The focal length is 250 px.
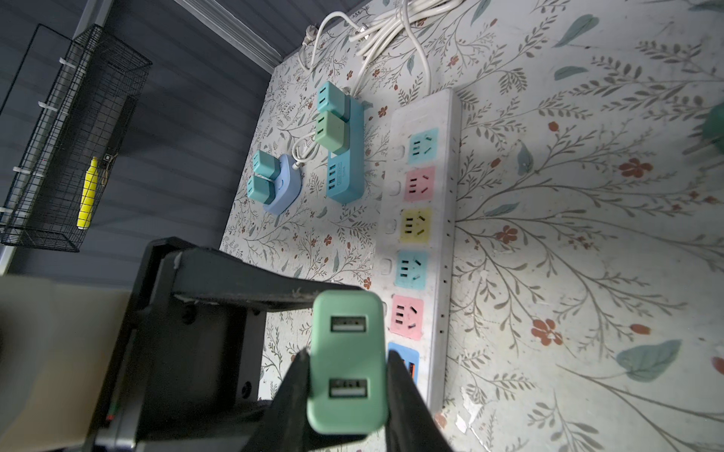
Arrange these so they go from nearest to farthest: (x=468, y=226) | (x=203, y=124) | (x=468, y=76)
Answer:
(x=468, y=226), (x=468, y=76), (x=203, y=124)

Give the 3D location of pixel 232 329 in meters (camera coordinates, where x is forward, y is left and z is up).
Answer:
(0.143, 0.065, -0.058)

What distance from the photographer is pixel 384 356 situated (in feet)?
0.277

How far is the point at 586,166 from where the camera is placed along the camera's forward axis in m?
0.199

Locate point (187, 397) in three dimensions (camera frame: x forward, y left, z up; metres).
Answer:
(0.111, 0.070, -0.073)

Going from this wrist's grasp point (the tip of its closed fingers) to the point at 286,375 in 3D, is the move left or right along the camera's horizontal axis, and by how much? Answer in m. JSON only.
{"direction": "left", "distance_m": 0.018}

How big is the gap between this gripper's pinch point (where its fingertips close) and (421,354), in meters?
0.158

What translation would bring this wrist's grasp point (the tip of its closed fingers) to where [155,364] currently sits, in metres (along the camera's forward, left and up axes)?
(0.004, 0.074, -0.002)

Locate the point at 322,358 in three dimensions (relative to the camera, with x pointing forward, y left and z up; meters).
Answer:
(0.083, 0.009, -0.042)

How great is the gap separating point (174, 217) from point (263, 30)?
541 mm

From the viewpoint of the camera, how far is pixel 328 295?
0.091 metres

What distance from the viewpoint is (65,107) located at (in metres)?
0.504

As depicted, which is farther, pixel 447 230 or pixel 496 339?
pixel 447 230

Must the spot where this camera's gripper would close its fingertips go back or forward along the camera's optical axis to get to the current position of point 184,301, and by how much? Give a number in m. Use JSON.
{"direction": "forward", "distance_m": 0.020}

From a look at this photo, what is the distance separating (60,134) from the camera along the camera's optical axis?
1.654 ft

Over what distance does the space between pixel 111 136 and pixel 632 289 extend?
72.4 cm

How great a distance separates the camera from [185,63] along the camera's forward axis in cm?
66.0

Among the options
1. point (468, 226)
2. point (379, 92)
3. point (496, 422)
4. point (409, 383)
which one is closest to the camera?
point (409, 383)

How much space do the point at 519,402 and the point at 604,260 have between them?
0.380 feet

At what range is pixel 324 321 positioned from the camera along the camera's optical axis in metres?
0.088

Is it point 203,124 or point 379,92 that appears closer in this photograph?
point 379,92

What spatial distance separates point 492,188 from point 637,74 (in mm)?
121

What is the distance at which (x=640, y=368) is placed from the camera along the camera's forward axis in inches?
6.18

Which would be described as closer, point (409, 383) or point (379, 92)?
point (409, 383)

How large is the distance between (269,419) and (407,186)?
0.809 ft

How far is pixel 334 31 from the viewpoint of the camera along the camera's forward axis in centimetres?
55.9

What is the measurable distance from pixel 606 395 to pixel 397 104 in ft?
1.133
